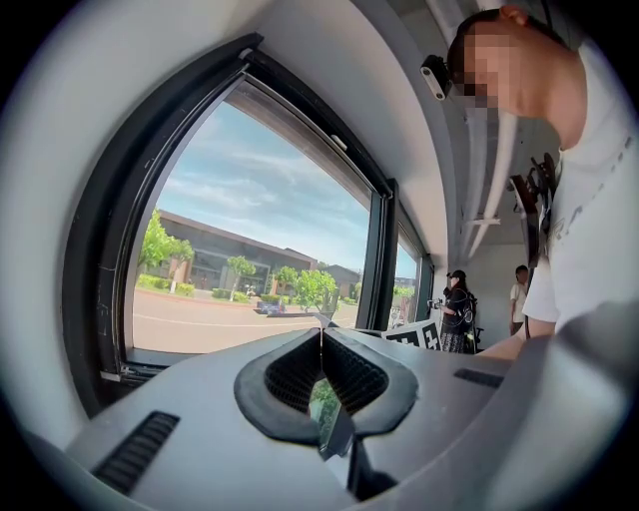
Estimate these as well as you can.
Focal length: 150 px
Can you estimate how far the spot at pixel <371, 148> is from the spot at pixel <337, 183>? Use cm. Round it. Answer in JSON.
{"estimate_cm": 27}

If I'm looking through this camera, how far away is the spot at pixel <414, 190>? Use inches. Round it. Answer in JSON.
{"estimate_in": 32}

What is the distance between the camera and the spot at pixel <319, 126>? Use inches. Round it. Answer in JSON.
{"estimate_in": 16}

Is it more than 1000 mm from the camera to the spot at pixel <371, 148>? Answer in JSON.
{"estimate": false}

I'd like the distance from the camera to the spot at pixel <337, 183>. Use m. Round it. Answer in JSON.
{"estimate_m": 0.60}

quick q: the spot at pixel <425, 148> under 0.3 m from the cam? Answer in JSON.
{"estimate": false}

